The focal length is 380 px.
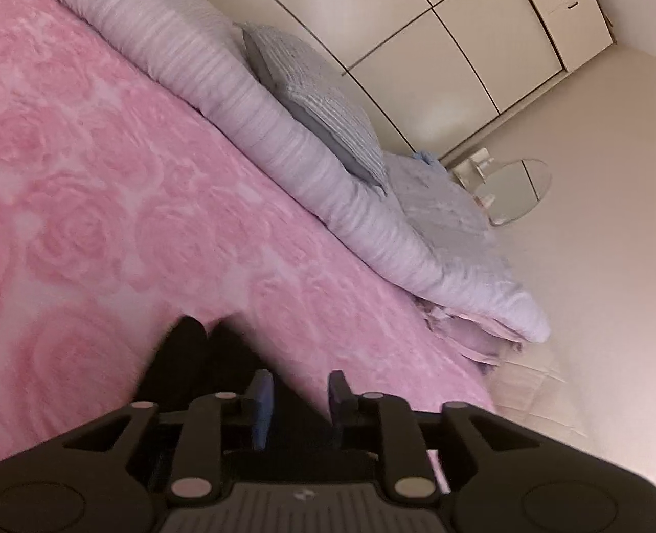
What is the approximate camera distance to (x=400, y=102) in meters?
2.10

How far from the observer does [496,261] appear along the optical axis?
1067mm

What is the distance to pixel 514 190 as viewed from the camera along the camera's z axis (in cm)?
189.2

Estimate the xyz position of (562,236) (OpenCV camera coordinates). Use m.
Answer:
(1.115, -0.156, 1.560)

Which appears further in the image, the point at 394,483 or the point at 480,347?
the point at 480,347

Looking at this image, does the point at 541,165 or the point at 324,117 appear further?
the point at 541,165

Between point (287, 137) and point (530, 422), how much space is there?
1.10m

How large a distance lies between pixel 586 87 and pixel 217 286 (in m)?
2.61

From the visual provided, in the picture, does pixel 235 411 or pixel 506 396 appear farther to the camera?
pixel 506 396

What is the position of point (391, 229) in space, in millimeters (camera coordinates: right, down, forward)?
(137, -79, 813)

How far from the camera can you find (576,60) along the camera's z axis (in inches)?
74.75

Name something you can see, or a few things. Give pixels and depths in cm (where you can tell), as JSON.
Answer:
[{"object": "round mirror", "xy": [513, 191]}, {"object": "grey pillow", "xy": [316, 93], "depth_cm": 69.4}, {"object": "lilac striped duvet roll", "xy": [260, 129], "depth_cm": 62.2}, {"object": "pink rose-patterned bedspread", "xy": [55, 191], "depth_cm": 26.9}, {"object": "black garment", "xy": [199, 364], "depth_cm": 29.1}]

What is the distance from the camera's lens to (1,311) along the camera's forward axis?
174mm

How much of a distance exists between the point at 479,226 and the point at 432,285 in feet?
1.48

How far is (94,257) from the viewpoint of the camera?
274 millimetres

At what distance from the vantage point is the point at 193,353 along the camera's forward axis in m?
0.30

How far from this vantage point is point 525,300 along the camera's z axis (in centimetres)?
103.2

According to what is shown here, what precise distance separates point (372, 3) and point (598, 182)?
1.48 metres
